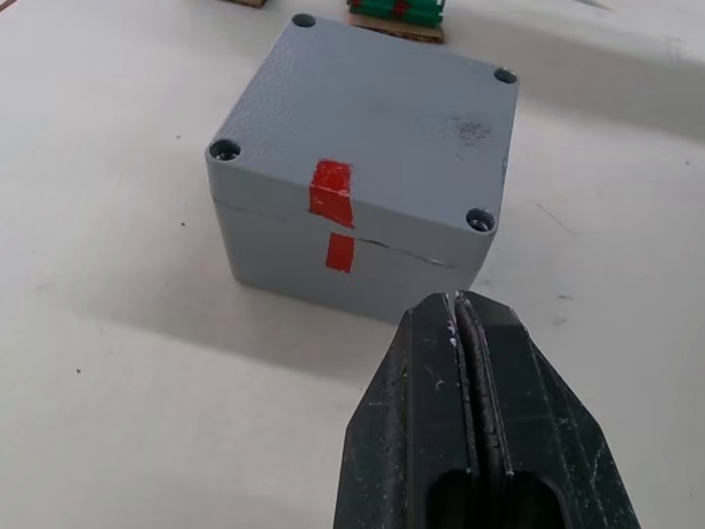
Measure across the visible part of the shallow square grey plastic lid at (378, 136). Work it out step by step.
Physical size ≈ 7.4 cm
Opposite edges: (239, 102), (505, 168)
Apparent size = √((505 - 239)² + (168 - 102)²) = 274 px
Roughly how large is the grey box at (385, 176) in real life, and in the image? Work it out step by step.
Physical size ≈ 7.4 cm
Opposite edges: (216, 135), (499, 205)
Apparent size = √((499 - 216)² + (205 - 135)²) = 292 px
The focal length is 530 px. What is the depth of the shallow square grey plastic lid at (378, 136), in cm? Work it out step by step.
Depth = focal length × physical size / apparent size = 530 × 7.4 / 274 = 14.3 cm
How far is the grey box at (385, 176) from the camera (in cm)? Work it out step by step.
Depth = focal length × physical size / apparent size = 530 × 7.4 / 292 = 13.4 cm
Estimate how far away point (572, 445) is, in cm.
6.3
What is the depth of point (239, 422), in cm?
14.6
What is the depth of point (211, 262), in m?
0.17
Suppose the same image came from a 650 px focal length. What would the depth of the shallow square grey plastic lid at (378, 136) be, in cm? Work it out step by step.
Depth = focal length × physical size / apparent size = 650 × 7.4 / 274 = 17.6 cm
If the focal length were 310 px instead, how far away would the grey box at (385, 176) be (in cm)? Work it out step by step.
Depth = focal length × physical size / apparent size = 310 × 7.4 / 292 = 7.9 cm
